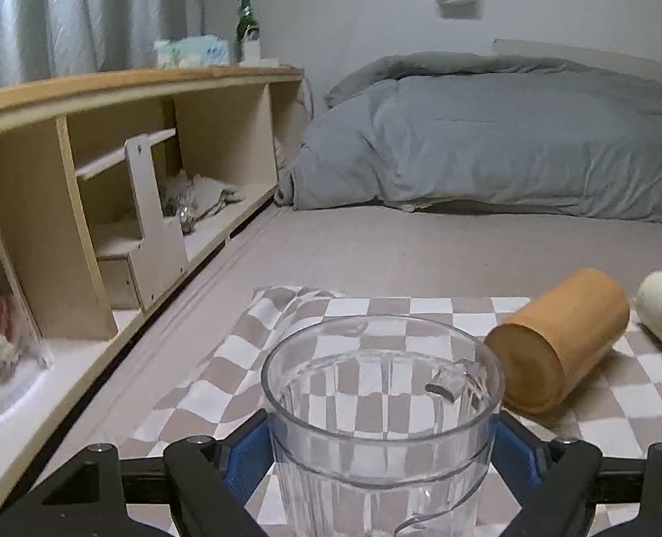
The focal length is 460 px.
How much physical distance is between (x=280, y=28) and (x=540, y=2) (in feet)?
2.56

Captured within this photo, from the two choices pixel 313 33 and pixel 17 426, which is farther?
pixel 313 33

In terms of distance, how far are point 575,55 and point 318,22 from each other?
774 millimetres

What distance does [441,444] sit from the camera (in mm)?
99

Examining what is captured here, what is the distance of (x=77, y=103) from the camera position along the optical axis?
1.306ft

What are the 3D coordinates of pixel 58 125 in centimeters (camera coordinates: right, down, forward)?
(-27.1, -14.5, 37.6)

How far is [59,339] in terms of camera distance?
0.47 m

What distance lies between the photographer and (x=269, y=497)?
0.787 ft

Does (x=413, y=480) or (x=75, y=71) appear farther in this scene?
(x=75, y=71)

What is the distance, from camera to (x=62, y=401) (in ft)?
1.22

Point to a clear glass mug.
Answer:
(382, 416)

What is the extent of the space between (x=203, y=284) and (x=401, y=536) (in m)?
0.57

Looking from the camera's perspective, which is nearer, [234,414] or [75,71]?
[234,414]

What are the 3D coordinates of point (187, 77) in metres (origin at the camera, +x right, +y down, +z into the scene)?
(-0.223, -0.291, 0.624)

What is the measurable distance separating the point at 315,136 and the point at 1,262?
727mm

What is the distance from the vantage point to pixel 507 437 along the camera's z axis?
0.11 m

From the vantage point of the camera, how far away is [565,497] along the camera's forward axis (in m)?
0.07

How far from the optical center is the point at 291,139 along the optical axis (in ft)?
4.54
